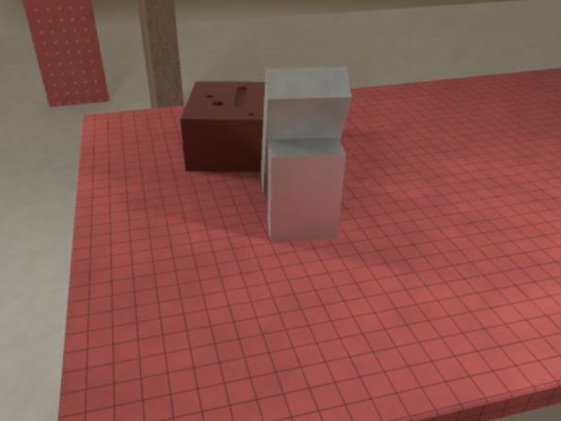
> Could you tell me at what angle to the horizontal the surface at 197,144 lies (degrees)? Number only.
90
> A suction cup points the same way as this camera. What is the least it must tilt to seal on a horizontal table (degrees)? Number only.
57
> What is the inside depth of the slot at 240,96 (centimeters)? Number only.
0.5
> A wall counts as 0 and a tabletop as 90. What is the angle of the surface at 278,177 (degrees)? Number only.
0
